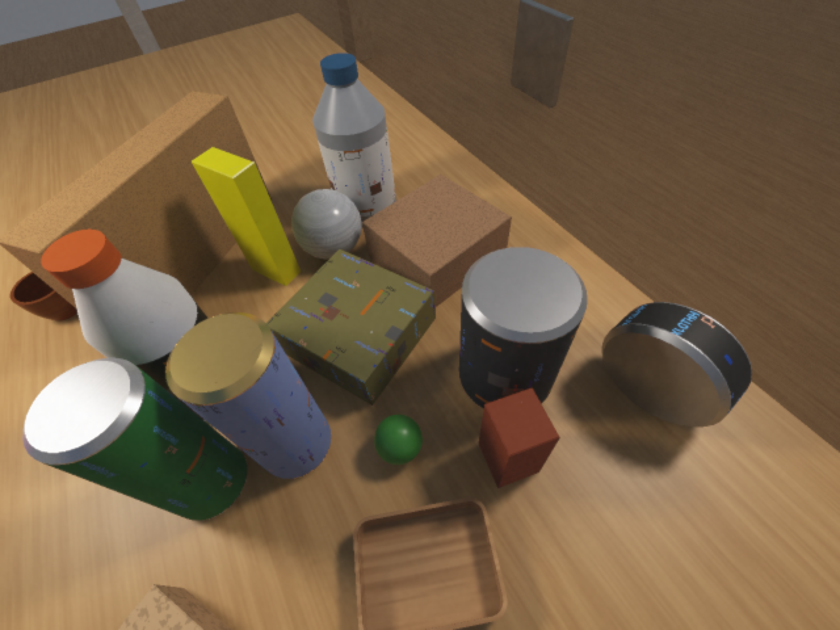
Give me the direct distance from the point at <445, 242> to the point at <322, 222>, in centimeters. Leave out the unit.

11.2

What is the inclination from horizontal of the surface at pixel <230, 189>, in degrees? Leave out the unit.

90

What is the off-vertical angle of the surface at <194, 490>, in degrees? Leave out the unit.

0

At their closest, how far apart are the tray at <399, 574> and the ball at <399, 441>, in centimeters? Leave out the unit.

2.9

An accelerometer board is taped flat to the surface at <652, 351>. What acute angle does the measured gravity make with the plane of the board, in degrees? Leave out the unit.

0

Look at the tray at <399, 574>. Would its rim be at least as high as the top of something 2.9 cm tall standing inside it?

No

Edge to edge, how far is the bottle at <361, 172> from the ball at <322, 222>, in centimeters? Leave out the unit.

0.5

